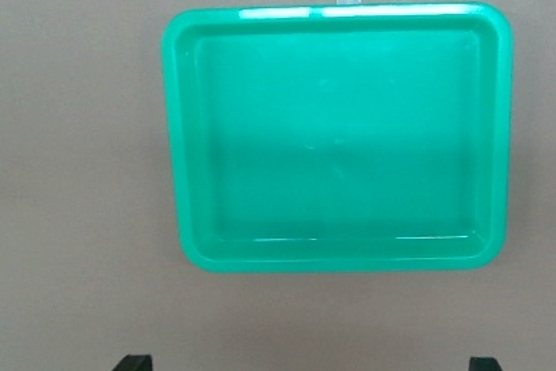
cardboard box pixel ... cardboard box not visible
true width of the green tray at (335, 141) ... 33.1 centimetres
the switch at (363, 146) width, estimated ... not in frame
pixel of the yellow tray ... not in frame
